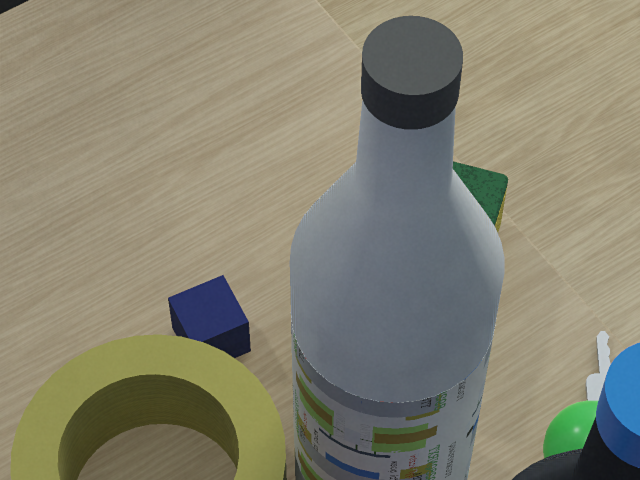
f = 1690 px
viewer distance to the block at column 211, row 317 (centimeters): 77
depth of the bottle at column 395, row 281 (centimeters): 56
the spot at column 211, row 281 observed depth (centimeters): 78
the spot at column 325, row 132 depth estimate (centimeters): 86
